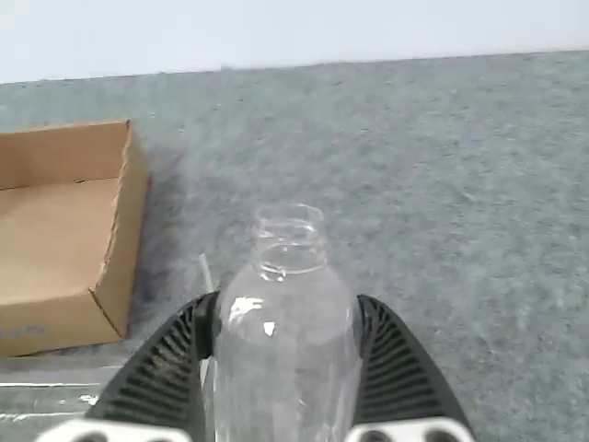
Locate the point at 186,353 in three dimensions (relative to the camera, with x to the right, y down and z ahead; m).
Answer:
(-0.028, 0.032, 0.101)

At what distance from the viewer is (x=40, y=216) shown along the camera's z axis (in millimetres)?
346

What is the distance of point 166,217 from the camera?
327 mm

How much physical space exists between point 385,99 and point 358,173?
123 millimetres

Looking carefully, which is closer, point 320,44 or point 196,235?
point 196,235

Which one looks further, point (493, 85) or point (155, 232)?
point (493, 85)

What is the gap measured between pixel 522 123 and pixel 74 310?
393mm

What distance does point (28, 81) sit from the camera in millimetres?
492

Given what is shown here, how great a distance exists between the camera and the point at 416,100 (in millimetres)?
425

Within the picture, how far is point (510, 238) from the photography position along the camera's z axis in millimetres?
294

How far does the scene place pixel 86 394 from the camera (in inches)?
9.03

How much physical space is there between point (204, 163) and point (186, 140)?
0.042 metres

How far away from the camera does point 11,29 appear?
1.444ft

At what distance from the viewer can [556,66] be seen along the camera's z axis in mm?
453

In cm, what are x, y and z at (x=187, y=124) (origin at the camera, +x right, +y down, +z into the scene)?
(-11.5, -9.7, 41.6)

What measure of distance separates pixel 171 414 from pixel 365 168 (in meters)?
0.294

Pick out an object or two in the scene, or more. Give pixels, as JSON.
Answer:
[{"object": "uncapped clear bottle", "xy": [287, 249]}]
